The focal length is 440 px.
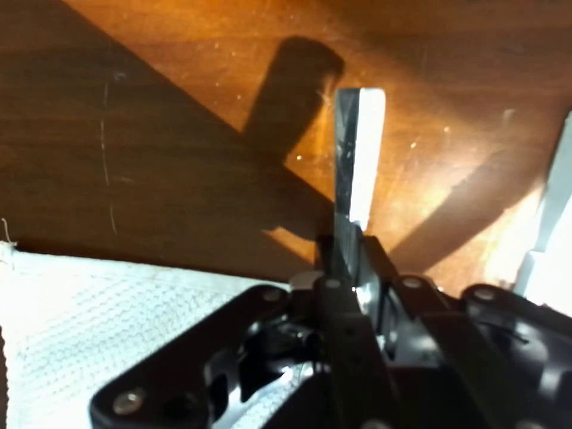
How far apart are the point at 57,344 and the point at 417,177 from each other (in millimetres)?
181

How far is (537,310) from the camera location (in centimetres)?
11.5

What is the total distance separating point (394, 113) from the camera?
15.1 cm

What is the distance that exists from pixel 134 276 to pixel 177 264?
0.019m

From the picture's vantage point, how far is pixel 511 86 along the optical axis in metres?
0.146

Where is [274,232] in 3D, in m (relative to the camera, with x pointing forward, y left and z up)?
(0.175, 0.005, -0.007)

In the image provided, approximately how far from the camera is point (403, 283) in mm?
129

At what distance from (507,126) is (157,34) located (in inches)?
4.78

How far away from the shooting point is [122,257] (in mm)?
185

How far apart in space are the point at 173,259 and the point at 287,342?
8.0 centimetres

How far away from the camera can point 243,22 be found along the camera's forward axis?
14.1 centimetres

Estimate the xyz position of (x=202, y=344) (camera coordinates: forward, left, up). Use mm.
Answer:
(99, 19, -30)

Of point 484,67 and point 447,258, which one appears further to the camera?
point 447,258

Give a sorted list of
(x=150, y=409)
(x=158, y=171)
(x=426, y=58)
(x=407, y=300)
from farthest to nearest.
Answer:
(x=158, y=171) → (x=426, y=58) → (x=407, y=300) → (x=150, y=409)

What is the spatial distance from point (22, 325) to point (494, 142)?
0.216 metres

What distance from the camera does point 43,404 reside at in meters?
0.218

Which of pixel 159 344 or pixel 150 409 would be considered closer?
pixel 150 409

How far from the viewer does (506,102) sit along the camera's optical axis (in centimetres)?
14.8

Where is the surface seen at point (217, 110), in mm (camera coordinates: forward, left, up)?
(154, 24, 37)

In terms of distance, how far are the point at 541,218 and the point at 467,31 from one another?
7.4cm

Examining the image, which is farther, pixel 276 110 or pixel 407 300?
pixel 276 110

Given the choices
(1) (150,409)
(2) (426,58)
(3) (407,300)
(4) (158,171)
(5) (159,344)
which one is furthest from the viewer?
(5) (159,344)

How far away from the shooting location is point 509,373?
84mm
